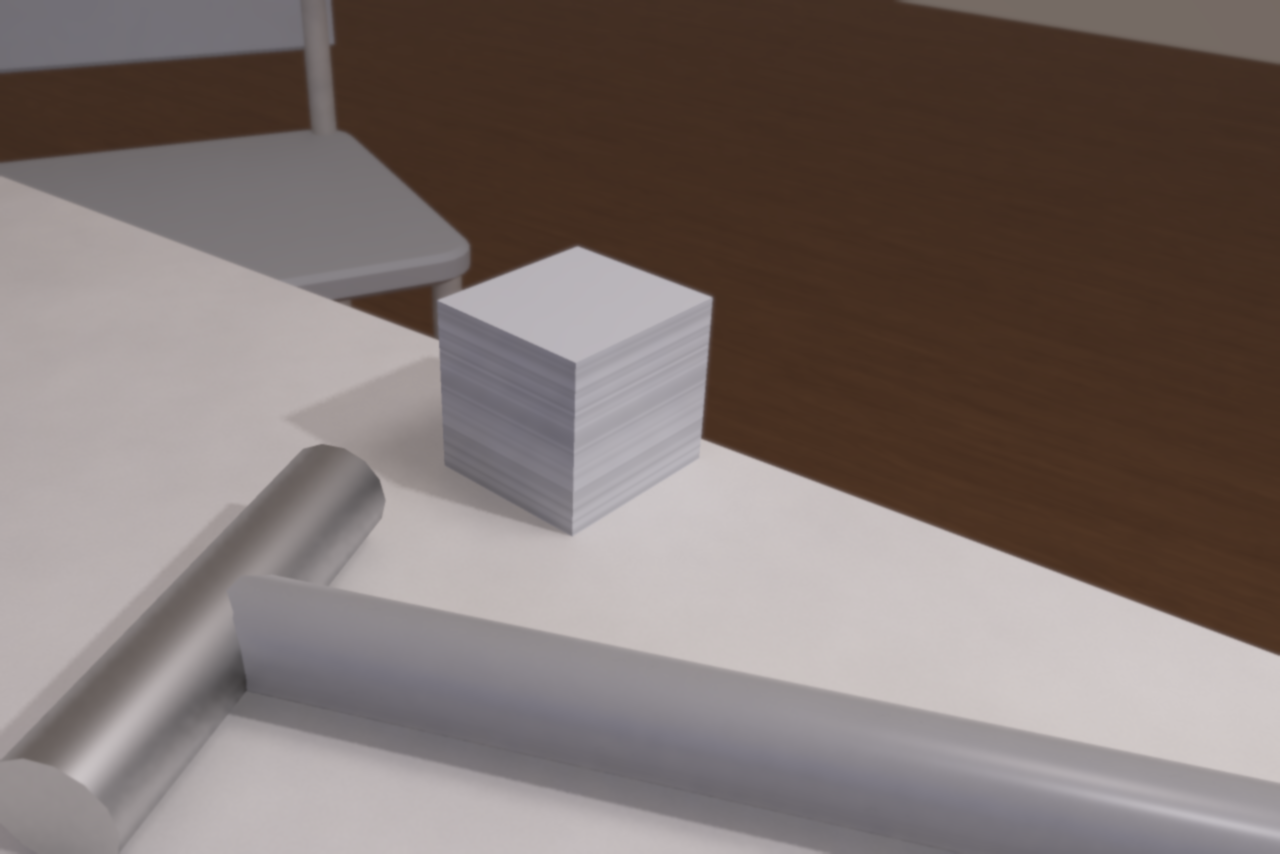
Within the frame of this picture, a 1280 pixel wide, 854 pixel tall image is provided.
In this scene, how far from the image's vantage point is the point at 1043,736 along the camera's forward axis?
22.8 centimetres

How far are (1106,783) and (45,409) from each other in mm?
306

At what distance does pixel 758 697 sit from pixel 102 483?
0.198 metres

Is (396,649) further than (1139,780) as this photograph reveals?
Yes

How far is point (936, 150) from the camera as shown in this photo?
298.7 centimetres

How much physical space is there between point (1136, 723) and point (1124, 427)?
5.519 ft

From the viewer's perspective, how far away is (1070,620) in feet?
0.972

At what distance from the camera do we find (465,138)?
9.515 feet

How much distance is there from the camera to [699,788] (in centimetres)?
23.3

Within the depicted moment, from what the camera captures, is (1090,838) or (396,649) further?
(396,649)

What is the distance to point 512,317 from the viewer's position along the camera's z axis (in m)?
0.311

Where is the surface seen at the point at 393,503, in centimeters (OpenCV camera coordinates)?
(-6.7, 2.1, 32.7)

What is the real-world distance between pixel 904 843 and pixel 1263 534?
1.566 meters

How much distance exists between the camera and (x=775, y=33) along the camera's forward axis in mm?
4024

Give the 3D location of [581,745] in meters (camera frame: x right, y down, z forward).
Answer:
(-0.011, 0.062, 0.234)

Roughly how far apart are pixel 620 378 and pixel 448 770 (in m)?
0.108

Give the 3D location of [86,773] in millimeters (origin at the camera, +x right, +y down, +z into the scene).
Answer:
(-96, 60, 210)

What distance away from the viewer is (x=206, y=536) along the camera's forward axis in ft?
1.017

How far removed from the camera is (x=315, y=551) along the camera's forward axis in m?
0.274

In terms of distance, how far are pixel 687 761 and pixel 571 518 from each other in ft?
0.320
